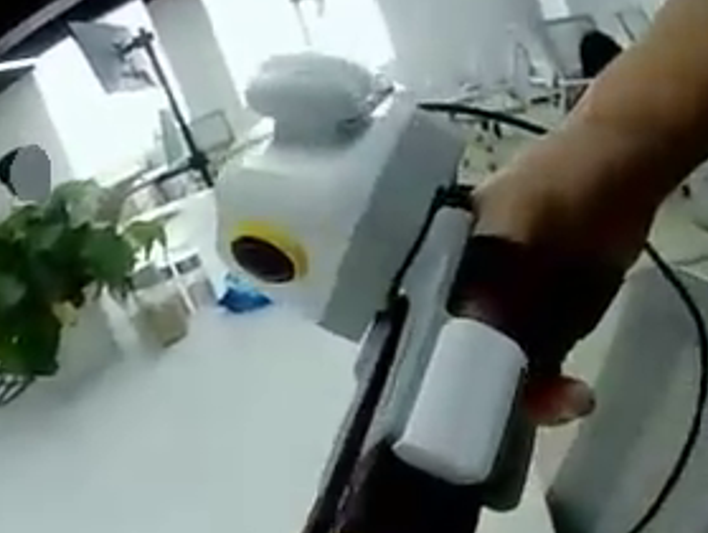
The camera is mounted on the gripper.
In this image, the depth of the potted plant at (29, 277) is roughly 616 millimetres.
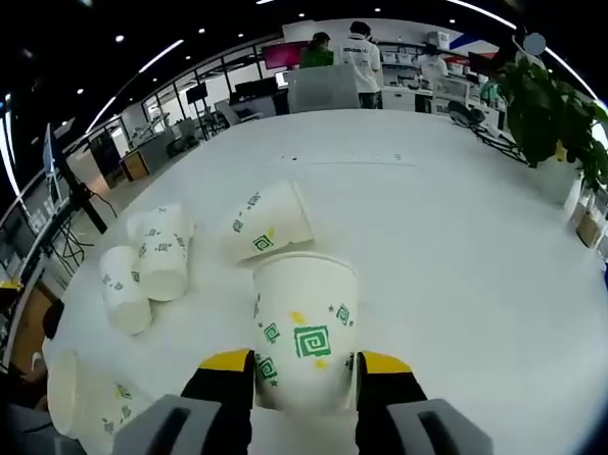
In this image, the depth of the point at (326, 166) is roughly 370 millimetres.
